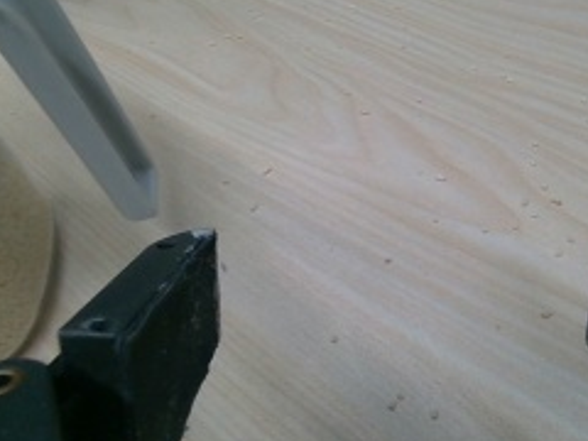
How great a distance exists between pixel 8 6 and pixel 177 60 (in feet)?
0.43

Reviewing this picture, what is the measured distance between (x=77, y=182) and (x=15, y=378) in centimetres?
14.1

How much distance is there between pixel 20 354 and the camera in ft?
0.52

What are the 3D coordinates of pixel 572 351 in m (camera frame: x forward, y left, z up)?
(0.131, -0.072, -0.034)

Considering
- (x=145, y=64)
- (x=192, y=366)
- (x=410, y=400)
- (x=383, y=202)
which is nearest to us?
(x=192, y=366)

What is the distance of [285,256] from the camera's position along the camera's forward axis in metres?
0.16

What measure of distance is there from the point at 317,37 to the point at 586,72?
0.11 meters

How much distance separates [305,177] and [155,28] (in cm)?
12.5

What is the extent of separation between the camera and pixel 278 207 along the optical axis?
0.18 metres

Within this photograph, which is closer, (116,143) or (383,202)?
(116,143)

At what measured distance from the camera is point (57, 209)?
188mm

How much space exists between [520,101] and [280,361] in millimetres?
132

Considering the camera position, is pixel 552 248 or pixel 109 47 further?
pixel 109 47

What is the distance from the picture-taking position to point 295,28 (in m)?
0.24

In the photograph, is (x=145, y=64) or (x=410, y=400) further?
(x=145, y=64)

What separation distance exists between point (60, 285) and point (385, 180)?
0.348 ft

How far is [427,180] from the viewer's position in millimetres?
174

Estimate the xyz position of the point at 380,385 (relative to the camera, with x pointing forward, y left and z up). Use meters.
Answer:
(0.133, -0.022, -0.042)

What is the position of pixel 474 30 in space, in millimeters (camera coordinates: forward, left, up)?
(227, -79, 84)

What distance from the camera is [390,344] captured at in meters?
0.14

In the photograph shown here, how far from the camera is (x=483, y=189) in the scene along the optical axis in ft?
0.55

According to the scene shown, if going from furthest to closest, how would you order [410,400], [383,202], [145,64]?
[145,64] → [383,202] → [410,400]

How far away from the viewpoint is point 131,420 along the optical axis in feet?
0.23
